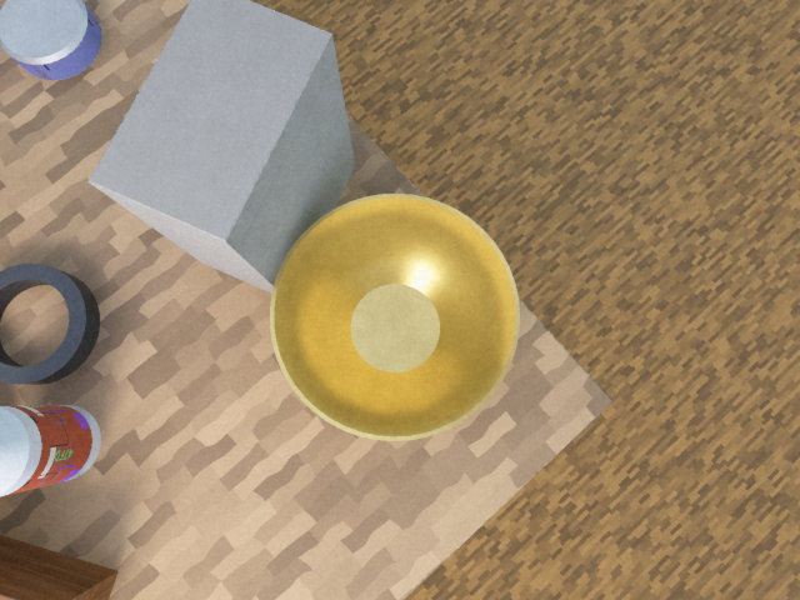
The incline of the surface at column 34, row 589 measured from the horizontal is 90 degrees.
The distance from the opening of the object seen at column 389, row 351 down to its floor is 0.088m.
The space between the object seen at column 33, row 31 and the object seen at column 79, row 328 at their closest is 0.187m.
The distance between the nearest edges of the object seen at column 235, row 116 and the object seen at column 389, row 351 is 0.004m.
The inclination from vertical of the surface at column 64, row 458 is 0 degrees.
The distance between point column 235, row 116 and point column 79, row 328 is 0.271m.
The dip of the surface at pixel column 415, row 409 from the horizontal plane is 53 degrees.
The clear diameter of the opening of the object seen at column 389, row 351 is 0.181m.
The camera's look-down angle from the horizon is 80 degrees.
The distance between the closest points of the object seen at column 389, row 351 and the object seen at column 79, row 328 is 0.180m.
